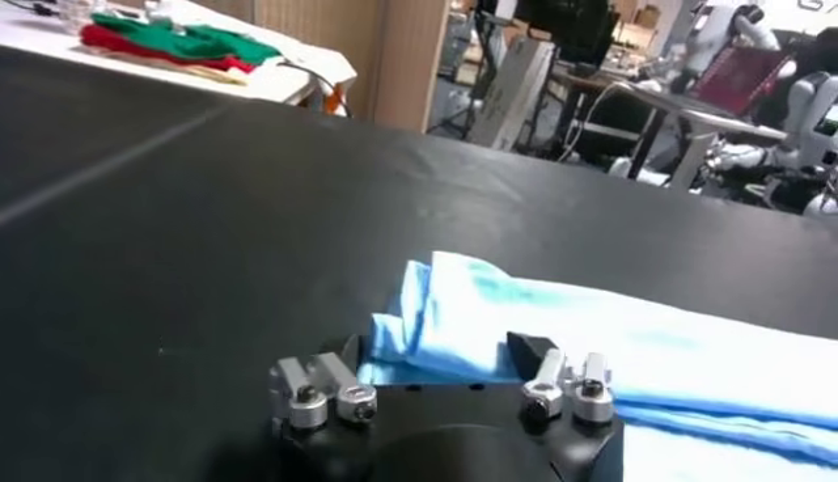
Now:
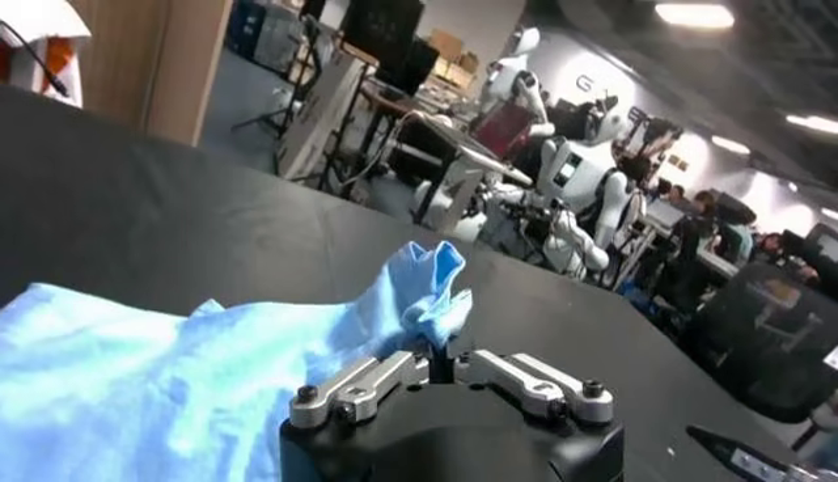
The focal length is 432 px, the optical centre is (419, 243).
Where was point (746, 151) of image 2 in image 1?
out of view
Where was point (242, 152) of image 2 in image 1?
hidden
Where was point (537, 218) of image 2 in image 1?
[805, 178]
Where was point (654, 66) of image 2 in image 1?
out of view
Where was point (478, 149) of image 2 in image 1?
[706, 110]
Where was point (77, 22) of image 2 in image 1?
[349, 68]
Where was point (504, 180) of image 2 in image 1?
[738, 140]
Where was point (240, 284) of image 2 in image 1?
[629, 267]
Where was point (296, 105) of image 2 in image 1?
[476, 103]
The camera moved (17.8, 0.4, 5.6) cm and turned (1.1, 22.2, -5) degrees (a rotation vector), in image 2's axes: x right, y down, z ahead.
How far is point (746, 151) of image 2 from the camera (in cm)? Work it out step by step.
In image 1: out of view, so can't triangulate
Depth by eye ≈ 531.3 cm
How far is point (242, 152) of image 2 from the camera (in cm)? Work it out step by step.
In image 1: hidden, so can't triangulate
Depth by eye ≈ 291.0 cm
